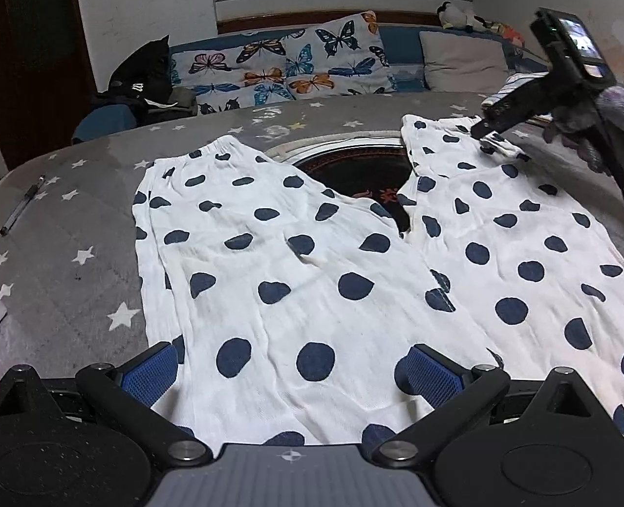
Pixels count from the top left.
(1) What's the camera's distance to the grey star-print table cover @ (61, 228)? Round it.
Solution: 12 inches
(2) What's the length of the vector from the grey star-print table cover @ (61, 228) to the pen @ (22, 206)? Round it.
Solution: 5 inches
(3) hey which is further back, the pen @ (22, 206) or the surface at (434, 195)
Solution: the pen @ (22, 206)
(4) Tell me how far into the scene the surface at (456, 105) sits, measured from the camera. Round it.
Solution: 21 inches
